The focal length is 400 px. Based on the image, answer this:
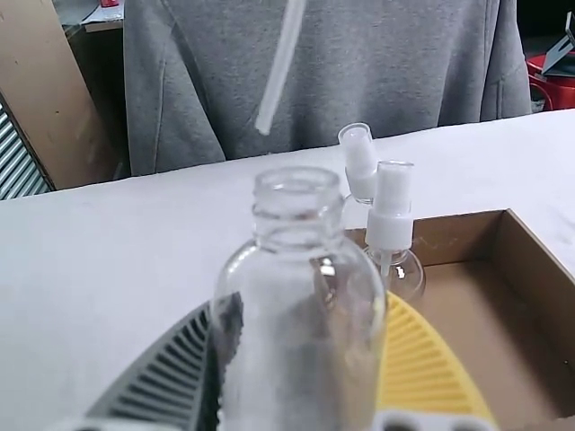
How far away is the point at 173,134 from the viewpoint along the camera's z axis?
0.527 m

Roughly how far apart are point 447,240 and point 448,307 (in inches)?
2.34

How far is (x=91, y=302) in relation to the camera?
34.6cm

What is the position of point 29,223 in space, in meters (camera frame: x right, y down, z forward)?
(-0.294, 0.010, 0.455)

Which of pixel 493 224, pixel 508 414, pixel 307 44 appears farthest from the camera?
pixel 307 44

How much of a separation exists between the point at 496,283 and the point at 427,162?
0.586 ft

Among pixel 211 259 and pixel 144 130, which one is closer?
pixel 211 259

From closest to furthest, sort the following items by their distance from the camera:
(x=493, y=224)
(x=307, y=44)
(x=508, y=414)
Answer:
(x=508, y=414) < (x=493, y=224) < (x=307, y=44)

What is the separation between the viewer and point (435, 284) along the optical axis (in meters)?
0.325

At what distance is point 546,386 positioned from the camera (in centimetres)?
24.8

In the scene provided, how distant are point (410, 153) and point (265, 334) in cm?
40.1

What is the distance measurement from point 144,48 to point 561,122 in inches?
19.53

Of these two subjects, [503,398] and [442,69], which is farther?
[442,69]

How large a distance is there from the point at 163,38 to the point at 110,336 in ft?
1.085

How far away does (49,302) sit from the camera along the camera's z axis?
353mm

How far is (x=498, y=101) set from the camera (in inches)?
21.30

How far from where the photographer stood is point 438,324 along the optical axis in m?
0.289

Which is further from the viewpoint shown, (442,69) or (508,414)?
(442,69)

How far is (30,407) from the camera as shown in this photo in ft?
0.914

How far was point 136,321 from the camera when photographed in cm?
32.3

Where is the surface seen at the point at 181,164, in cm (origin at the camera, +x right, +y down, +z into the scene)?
(-15.1, -6.8, 55.2)

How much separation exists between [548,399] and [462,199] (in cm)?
19.8

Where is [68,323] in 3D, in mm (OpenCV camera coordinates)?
(-182, 89, 331)
